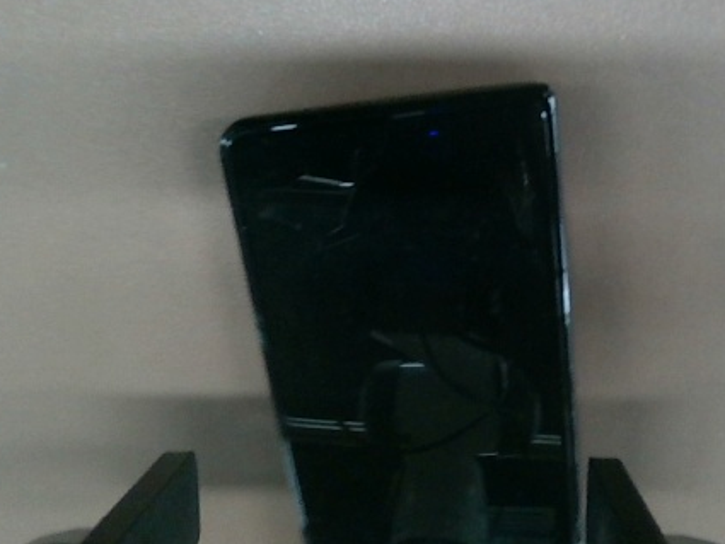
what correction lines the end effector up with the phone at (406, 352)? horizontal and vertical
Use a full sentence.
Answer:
Aligning the claw with the phone at (406, 352) in the gripper frame takes 0.3 centimetres right and 3.6 centimetres up.
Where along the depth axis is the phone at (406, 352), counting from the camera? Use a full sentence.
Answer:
Along the camera's viewing axis, the phone at (406, 352) is 14.5 centimetres out.
